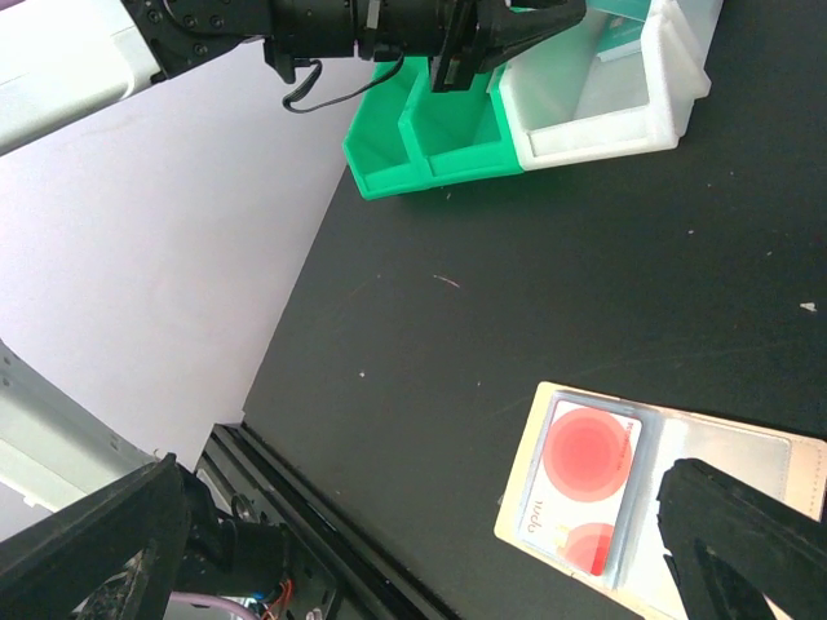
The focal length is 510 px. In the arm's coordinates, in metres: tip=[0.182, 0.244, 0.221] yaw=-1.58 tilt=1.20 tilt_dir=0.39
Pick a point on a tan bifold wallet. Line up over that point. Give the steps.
Tan bifold wallet: pixel (596, 452)
Going straight down, the gripper lands at: (771, 578)
Error right in the image ≈ -0.064 m
Error up in the image ≈ 0.068 m
Image right, in the arm's axes = (cos(yaw), sin(yaw)) = (cos(-1.58), sin(-1.58)) = (-0.009, -1.000)
Image up, in the arm's axes = (-sin(yaw), cos(yaw)) = (1.000, -0.009)
Move = error right × image right + error up × image up = -0.064 × (-0.009, -1.000) + 0.068 × (1.000, -0.009) = (0.069, 0.063) m
Target = tip + move = (0.182, 0.244) + (0.069, 0.063) = (0.251, 0.307) m
Distance to move = √(0.069² + 0.063²) = 0.093 m
Lined up before the move (within 0.02 m)? 0.093 ≥ 0.02, so no
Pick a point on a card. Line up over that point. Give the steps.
Card: pixel (575, 487)
Going straight down, the gripper lands at: (771, 578)
Error right in the image ≈ -0.080 m
Error up in the image ≈ 0.052 m
Image right, in the arm's axes = (cos(yaw), sin(yaw)) = (cos(-1.58), sin(-1.58)) = (-0.009, -1.000)
Image up, in the arm's axes = (-sin(yaw), cos(yaw)) = (1.000, -0.009)
Move = error right × image right + error up × image up = -0.080 × (-0.009, -1.000) + 0.052 × (1.000, -0.009) = (0.053, 0.080) m
Target = tip + move = (0.182, 0.244) + (0.053, 0.080) = (0.235, 0.324) m
Distance to move = √(0.053² + 0.080²) = 0.096 m
Lined up before the move (within 0.02 m)? 0.096 ≥ 0.02, so no
